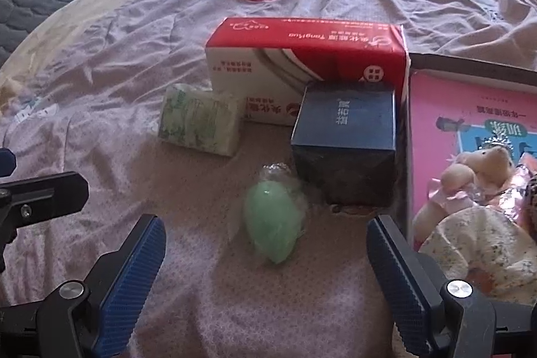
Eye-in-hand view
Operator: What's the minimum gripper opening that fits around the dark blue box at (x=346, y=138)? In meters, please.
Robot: 0.073
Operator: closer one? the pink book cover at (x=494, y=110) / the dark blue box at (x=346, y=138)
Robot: dark blue box
